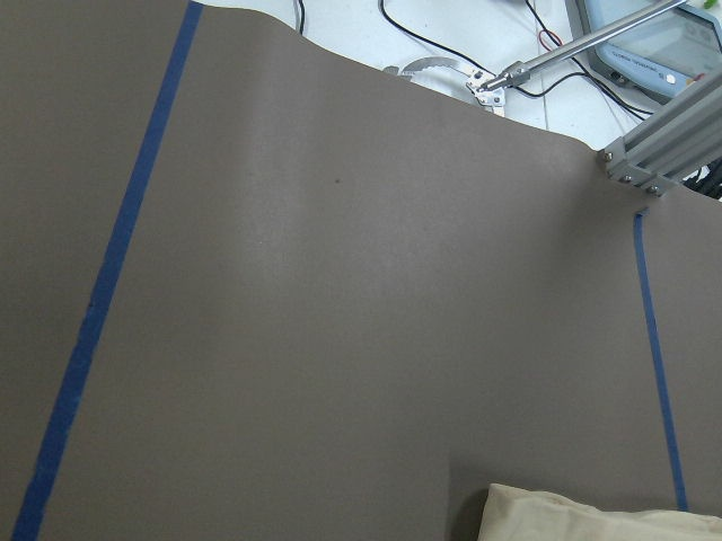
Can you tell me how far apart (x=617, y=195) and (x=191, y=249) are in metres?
0.371

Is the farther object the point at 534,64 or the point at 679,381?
the point at 534,64

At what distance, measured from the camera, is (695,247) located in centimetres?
48.5

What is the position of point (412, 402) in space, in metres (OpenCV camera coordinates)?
(0.031, 0.079, 0.319)

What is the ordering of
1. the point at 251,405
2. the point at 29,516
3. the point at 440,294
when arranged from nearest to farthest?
the point at 29,516 < the point at 251,405 < the point at 440,294

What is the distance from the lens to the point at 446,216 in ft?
1.269

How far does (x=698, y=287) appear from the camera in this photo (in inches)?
18.29

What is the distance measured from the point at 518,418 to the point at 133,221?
0.875 ft

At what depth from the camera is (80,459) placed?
0.244m

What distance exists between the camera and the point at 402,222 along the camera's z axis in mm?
370

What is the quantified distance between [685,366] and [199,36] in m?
0.446

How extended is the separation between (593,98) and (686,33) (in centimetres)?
27.7

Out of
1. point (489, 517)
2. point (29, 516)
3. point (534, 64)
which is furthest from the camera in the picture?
point (534, 64)

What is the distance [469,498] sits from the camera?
309 millimetres

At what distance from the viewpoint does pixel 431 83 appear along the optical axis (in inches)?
23.32

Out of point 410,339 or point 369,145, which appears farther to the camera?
point 369,145

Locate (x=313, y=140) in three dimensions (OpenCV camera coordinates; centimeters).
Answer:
(-3.4, -9.3, 36.8)

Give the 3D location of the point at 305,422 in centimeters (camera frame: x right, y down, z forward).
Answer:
(-3.1, 8.2, 29.0)

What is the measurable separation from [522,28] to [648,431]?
0.557m

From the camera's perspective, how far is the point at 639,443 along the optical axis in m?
0.372

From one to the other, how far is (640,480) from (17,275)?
1.323 ft

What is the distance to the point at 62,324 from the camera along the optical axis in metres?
0.264

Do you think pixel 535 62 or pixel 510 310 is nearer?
pixel 510 310
